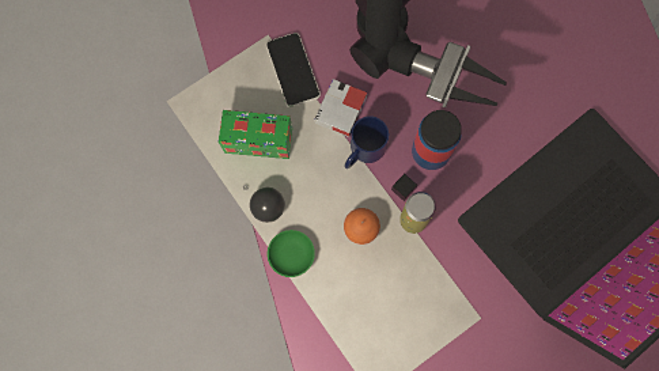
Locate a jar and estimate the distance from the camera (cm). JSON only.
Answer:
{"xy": [436, 139], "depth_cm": 122.3}

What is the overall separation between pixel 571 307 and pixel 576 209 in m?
0.190

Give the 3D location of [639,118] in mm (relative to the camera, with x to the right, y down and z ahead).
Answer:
(611, -131, 1379)

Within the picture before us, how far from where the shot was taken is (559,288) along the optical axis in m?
1.295

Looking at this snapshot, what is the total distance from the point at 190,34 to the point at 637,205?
1454mm

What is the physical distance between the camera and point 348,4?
1445 millimetres

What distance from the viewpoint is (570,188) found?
133.7cm

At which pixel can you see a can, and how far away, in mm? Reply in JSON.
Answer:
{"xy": [417, 212], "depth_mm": 1206}

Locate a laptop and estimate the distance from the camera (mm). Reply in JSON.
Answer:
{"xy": [608, 241], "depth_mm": 1312}

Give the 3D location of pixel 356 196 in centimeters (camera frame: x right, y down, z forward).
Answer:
(5.2, 2.1, 135.2)

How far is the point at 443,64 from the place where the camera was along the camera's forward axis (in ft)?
4.149

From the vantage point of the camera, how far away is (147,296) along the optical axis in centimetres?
203.9

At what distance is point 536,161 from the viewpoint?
1.351m

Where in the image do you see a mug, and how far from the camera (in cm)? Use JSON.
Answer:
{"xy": [367, 139], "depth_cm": 137.3}

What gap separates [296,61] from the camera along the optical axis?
1.408 meters

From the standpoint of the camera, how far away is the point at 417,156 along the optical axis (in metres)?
1.324
